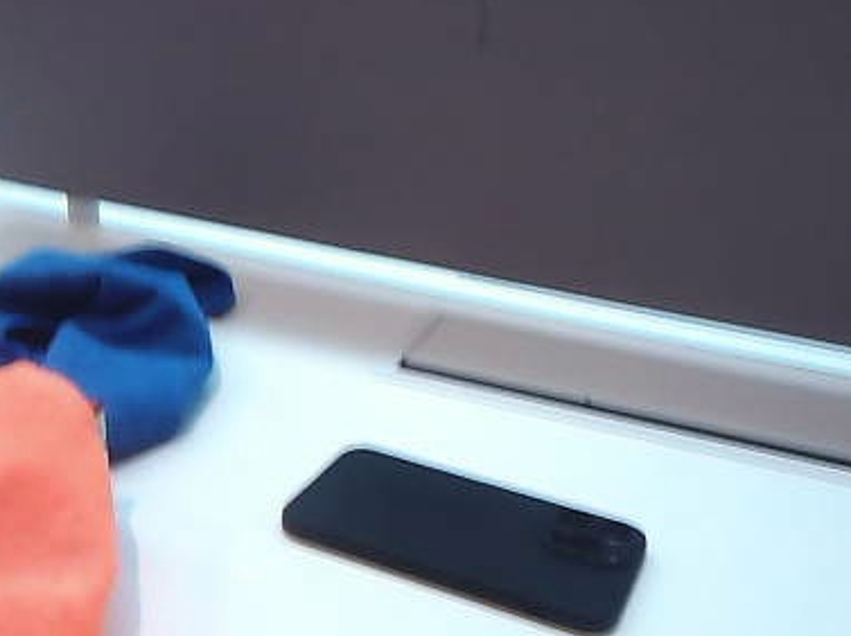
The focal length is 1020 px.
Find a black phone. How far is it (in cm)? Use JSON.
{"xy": [554, 564], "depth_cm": 46.1}
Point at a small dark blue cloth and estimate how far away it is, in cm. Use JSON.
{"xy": [113, 323], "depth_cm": 59.0}
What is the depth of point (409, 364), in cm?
65.0
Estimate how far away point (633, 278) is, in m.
0.708
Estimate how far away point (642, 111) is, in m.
0.658
